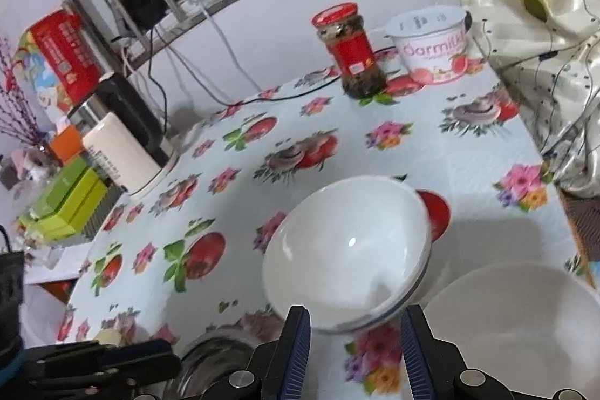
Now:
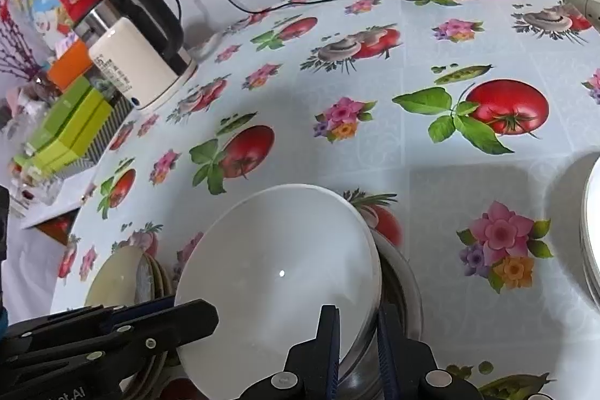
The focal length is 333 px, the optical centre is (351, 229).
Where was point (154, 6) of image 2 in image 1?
[135, 105]
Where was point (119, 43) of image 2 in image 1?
[108, 136]
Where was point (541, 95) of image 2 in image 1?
[446, 205]
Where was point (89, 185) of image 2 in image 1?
[85, 261]
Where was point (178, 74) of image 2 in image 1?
[161, 166]
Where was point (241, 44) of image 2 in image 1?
[214, 140]
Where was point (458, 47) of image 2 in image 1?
[383, 155]
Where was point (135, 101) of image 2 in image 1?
[124, 188]
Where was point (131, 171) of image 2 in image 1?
[119, 256]
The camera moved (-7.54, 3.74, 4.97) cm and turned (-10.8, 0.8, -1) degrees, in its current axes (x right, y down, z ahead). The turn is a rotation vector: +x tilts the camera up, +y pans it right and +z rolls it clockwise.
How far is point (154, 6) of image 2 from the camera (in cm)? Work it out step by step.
In image 1: (135, 105)
Lens distortion: too large to triangulate
Depth ≈ 35.4 cm
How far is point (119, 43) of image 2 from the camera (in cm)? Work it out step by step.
In image 1: (108, 136)
Lens distortion: too large to triangulate
Depth ≈ 37.7 cm
